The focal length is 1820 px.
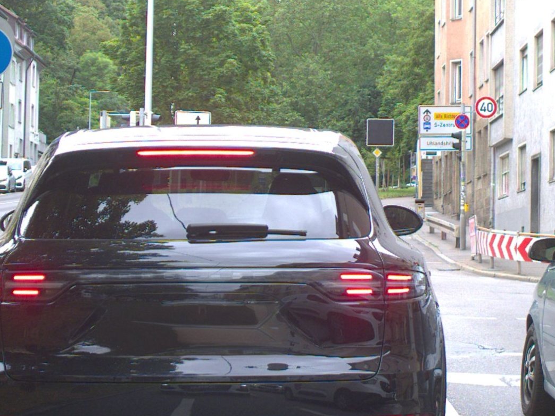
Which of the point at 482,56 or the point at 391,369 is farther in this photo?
the point at 482,56

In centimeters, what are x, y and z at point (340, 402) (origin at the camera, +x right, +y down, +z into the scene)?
(23, 70, 661)

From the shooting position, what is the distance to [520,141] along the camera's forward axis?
5377cm

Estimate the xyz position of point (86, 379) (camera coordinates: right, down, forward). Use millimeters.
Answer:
(-692, 617, 6621)

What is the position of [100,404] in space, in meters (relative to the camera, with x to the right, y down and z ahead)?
(-0.64, 0.71, 6.61)

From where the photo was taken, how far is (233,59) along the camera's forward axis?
6299 cm

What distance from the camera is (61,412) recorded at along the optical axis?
6.58 meters

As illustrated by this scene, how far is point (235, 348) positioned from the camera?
662 centimetres

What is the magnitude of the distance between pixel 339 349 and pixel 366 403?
9.3 inches

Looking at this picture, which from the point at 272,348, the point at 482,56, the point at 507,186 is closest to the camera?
the point at 272,348

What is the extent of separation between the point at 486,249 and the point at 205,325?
4127cm

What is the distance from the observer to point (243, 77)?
62.9 m

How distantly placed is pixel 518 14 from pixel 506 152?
4650mm

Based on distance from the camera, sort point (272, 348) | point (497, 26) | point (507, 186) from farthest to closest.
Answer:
point (497, 26)
point (507, 186)
point (272, 348)

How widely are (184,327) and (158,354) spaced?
138 millimetres

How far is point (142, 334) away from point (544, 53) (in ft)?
140

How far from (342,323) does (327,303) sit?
160 millimetres

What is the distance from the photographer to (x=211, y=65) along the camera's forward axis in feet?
207

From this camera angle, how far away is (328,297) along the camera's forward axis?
664 cm

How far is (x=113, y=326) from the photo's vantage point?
662 centimetres

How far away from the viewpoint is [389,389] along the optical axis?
261 inches

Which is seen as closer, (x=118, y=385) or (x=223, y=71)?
(x=118, y=385)
